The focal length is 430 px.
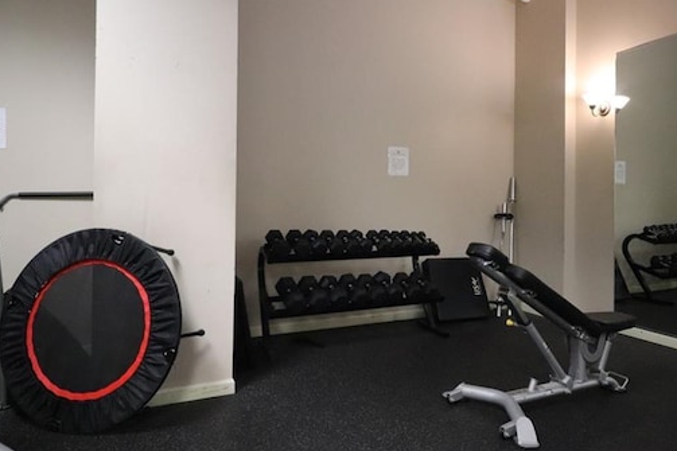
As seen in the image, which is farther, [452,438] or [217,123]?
[217,123]

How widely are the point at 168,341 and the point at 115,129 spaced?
1.09 m

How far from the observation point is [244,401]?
94.9 inches

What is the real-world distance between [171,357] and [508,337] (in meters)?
2.52

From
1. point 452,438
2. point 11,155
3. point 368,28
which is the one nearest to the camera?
point 452,438

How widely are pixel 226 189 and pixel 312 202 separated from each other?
128cm

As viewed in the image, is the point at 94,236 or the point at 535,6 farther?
the point at 535,6

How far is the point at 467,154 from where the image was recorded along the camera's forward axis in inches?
165

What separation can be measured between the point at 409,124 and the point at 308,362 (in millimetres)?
2289

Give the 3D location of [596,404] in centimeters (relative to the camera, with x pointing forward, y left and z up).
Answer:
(226, -140, -96)

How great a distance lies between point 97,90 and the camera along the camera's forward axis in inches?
87.8

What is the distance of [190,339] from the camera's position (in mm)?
2449

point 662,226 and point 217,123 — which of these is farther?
point 662,226

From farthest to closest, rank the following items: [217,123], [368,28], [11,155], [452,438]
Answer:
[368,28] → [11,155] → [217,123] → [452,438]

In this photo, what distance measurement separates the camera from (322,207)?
371 centimetres

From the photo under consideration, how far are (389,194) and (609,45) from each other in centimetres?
233

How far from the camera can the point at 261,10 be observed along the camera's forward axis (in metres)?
3.44

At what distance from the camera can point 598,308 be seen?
3.73 metres

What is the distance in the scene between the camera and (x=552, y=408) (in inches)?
88.1

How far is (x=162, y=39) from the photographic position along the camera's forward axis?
230cm

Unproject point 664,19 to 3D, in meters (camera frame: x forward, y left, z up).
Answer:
(3.09, -2.55, 1.61)

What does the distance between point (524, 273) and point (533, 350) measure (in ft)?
4.25

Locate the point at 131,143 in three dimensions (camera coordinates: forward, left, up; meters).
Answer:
(2.29, 1.06, 0.43)
